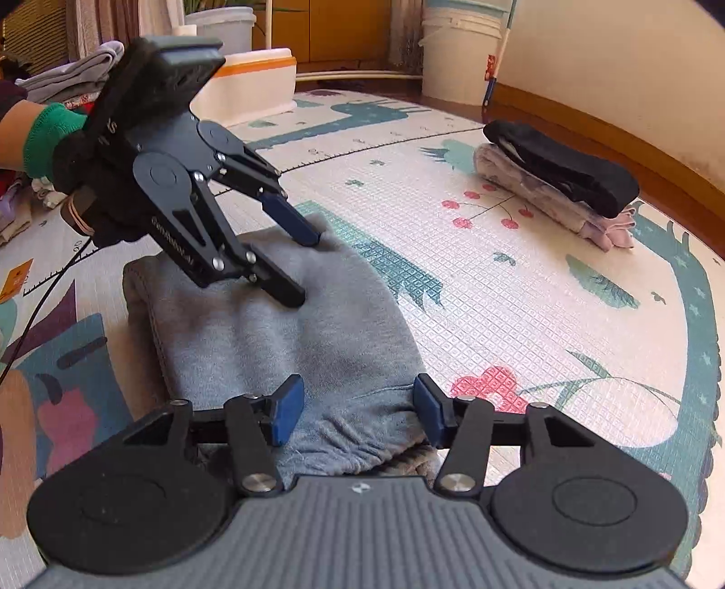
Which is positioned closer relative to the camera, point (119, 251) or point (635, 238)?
point (119, 251)

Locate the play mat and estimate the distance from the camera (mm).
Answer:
(521, 290), 289 mm

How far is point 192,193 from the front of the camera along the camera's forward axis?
175 millimetres

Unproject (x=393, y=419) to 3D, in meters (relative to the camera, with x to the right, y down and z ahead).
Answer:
(0.014, 0.046, 0.133)

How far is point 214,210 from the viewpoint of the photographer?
0.179 metres

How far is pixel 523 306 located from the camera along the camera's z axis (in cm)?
27.4

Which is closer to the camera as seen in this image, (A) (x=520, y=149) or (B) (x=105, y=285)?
(B) (x=105, y=285)

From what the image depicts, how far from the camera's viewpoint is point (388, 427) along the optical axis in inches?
5.12

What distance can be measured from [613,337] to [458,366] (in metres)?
0.168

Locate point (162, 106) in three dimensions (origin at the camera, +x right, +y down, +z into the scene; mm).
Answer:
(-120, -122, 154)

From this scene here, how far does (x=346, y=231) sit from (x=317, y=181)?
0.139 metres

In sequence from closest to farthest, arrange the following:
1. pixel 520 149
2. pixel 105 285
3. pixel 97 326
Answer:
pixel 97 326 → pixel 105 285 → pixel 520 149

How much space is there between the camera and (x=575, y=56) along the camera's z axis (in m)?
0.850

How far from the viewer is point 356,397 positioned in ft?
0.478

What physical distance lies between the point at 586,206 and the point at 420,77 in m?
1.317

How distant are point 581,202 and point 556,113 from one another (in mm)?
1123

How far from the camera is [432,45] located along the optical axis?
1.006 meters

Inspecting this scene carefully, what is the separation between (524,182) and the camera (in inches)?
16.11
